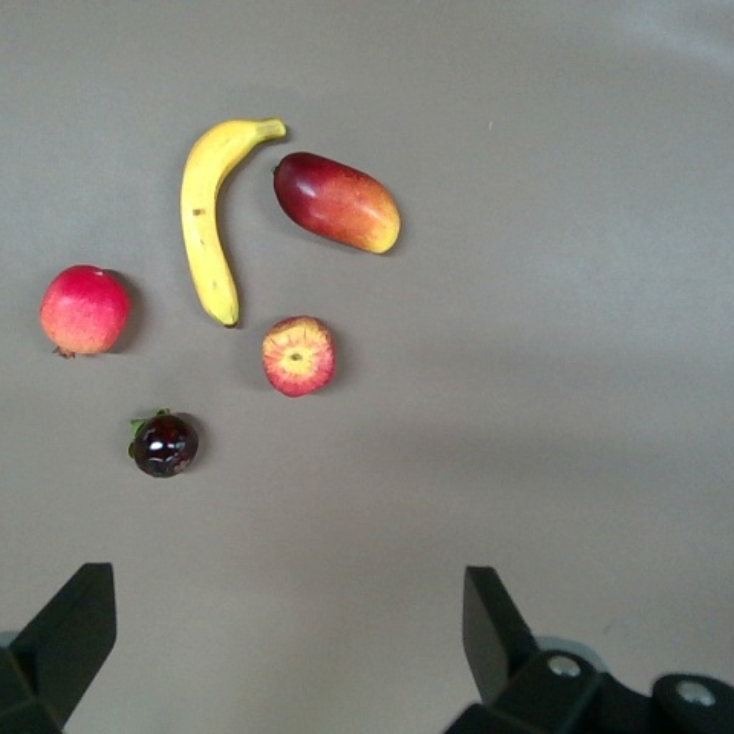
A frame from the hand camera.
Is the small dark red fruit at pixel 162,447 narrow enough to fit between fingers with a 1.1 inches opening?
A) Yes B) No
B
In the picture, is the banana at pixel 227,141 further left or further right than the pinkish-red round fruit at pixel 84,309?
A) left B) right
B
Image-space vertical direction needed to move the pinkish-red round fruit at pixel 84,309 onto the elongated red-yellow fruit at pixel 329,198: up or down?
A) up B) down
A
